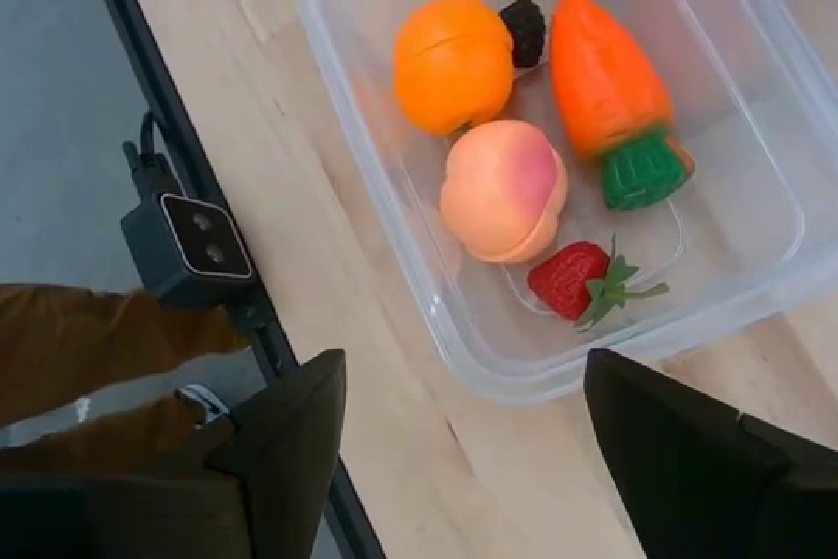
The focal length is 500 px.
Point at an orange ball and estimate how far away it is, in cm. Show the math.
Pixel: (452, 56)
Edges: (393, 67), (512, 67)
Span in the image = 512 - 393 = 119 px
Real span: about 4.9 cm
Depth = focal length * real span / span in the image = 500 * 4.9 / 119 = 20.6 cm
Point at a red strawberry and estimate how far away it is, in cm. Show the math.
Pixel: (579, 278)
Edges: (578, 243), (609, 310)
Span in the image = sqrt((609 - 578)^2 + (310 - 243)^2) = 74 px
Real span: about 3.1 cm
Depth = focal length * real span / span in the image = 500 * 3.1 / 74 = 20.9 cm
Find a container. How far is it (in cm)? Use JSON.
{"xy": [773, 224], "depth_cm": 20.4}
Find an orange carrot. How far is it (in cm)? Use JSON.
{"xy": [613, 101], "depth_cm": 19.0}
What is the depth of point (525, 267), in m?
0.229
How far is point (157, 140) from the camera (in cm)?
29.0
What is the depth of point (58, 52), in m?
1.422
